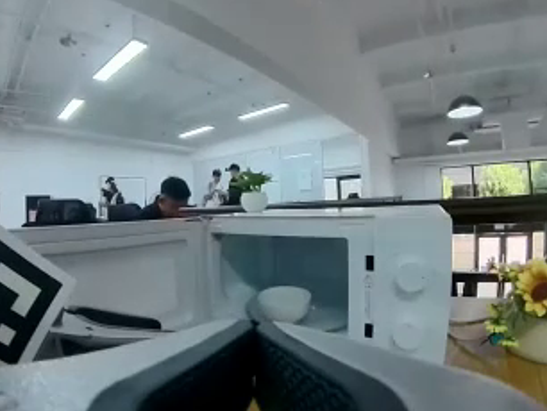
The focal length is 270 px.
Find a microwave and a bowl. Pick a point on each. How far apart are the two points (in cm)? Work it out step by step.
Microwave: at (374, 268), depth ≈ 36.3 cm
Bowl: at (283, 302), depth ≈ 48.7 cm
Offset in the image plane ≈ 15.4 cm
Depth offset = 48.7 - 36.3 = 12.4 cm
Straight-line distance = √(offset in the image plane² + depth offset²) = √(15.4² + 12.4²) = 19.8 cm
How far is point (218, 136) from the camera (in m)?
6.586
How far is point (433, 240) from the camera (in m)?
0.291
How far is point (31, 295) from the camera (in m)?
0.110
